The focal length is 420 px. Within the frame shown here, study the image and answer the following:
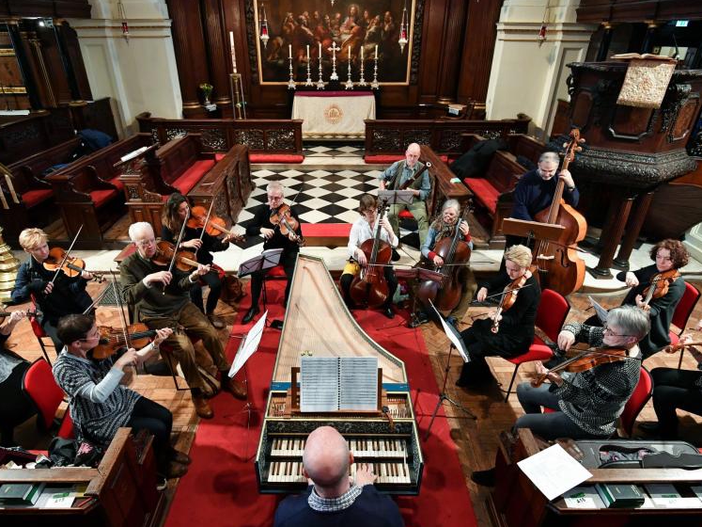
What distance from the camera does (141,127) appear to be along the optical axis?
8.71m

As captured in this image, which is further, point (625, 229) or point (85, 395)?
point (625, 229)

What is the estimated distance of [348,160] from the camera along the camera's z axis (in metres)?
9.11

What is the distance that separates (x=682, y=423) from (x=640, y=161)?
248 centimetres

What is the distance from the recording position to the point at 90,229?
5543 mm

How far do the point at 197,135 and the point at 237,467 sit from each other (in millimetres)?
6775

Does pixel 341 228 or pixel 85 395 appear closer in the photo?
pixel 85 395

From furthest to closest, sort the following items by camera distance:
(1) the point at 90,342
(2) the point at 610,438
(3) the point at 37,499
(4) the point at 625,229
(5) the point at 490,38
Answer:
1. (5) the point at 490,38
2. (4) the point at 625,229
3. (2) the point at 610,438
4. (1) the point at 90,342
5. (3) the point at 37,499

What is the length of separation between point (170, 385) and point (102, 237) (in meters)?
3.15

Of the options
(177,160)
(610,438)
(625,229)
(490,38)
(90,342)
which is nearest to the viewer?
(90,342)

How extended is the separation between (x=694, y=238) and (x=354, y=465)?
574cm

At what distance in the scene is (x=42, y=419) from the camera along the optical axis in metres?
2.59

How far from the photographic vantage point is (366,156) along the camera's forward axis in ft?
29.3

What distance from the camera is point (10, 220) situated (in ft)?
18.5

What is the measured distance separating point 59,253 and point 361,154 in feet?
23.3

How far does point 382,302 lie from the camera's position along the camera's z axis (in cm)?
442

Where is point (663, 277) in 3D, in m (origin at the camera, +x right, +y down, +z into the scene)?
(2.40, 0.10, 3.32)

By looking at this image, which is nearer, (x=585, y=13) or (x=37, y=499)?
(x=37, y=499)

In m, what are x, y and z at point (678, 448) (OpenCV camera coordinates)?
(1.86, 1.05, 2.45)

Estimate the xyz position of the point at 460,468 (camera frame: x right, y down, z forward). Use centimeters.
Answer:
(77, 145, 301)

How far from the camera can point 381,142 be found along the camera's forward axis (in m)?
8.94

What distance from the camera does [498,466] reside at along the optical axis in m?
2.66

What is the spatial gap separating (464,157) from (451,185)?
2.29 meters
